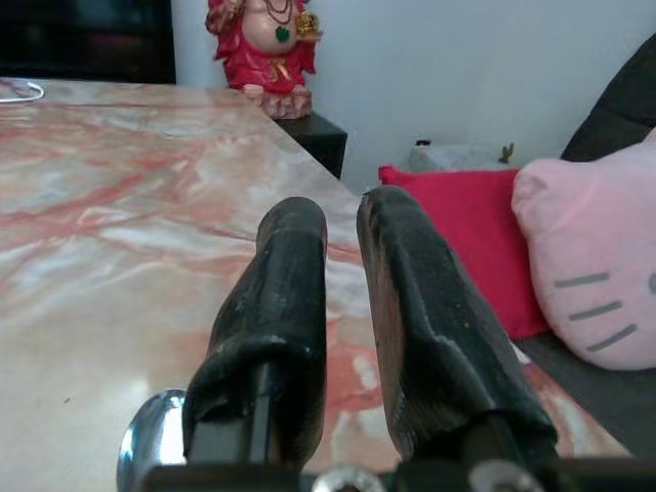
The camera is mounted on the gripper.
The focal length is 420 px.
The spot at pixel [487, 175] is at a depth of 30.9 inches.
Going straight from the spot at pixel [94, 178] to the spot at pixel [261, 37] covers 34.4 inches.
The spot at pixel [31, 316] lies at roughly 9.6 inches from the camera.
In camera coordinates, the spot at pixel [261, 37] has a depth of 44.0 inches.
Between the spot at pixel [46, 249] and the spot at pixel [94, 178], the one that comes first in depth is the spot at pixel [46, 249].
